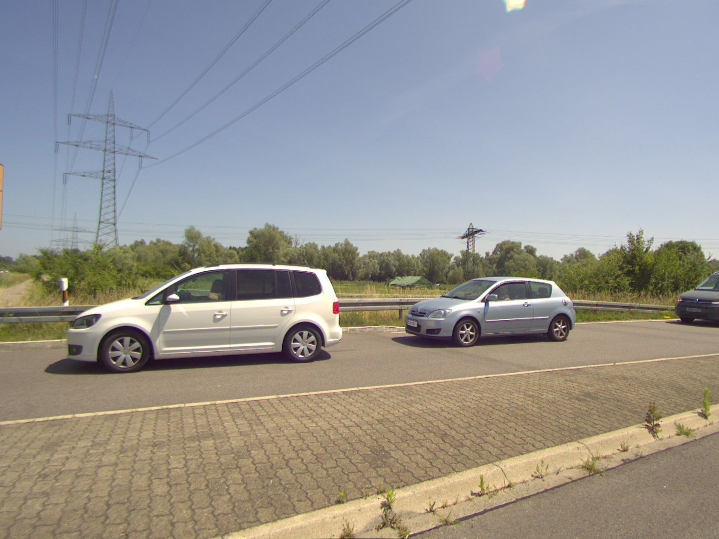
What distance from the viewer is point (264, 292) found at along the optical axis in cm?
884

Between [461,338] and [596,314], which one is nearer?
[461,338]

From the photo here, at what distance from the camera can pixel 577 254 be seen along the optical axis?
1159 inches

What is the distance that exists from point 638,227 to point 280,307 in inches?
1130

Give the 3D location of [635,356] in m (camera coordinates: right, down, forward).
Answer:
(4.79, 1.46, 7.59)

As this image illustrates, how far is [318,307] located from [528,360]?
12.3 ft

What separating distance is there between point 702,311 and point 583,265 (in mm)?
12619

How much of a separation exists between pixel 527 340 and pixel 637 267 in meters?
23.0

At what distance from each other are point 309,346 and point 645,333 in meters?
8.76

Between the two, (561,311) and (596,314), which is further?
(596,314)

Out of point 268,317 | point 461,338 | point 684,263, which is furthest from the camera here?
point 684,263

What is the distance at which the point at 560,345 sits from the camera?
9.05 metres

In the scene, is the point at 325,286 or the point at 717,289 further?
the point at 717,289

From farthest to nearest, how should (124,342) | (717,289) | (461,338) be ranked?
(717,289) → (461,338) → (124,342)

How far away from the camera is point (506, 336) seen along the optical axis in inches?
407

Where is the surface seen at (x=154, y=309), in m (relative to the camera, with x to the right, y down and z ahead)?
(-3.09, 0.58, 6.72)

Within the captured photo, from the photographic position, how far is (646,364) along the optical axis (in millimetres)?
6859

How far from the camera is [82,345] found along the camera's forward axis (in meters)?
6.44

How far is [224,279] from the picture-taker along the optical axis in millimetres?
7146

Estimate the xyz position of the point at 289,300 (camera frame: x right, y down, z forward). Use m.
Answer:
(-1.16, 0.50, 7.42)

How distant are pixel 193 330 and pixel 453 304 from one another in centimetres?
510

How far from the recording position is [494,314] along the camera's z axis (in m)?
9.57

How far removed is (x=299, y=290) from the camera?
814 centimetres
